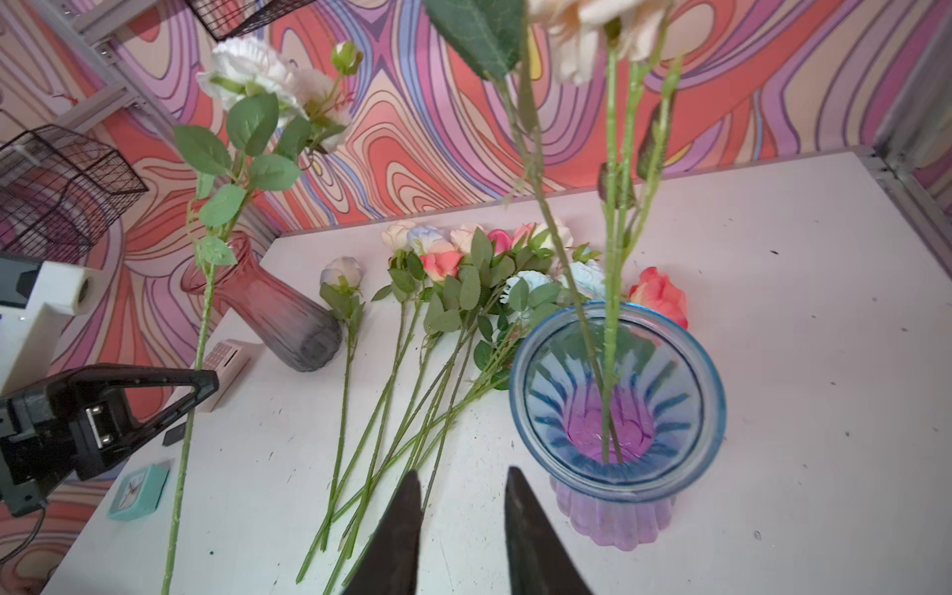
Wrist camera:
how much sideways and how much vertical for the gripper to target the white flower at pixel (242, 72)
(A) 16.0 centimetres right, then 11.7 centimetres down
(B) 16.0 centimetres left, then 11.7 centimetres down
(C) 16.0 centimetres right, then 11.7 centimetres up
(D) 16.0 centimetres left, then 11.7 centimetres up
Answer:
(D) 16.0 centimetres left, then 11.7 centimetres up
how far ahead along the gripper direction is the white flower at pixel (242, 72)
(A) 23.9 centimetres
(B) 39.2 centimetres
Answer:
(A) 23.9 centimetres
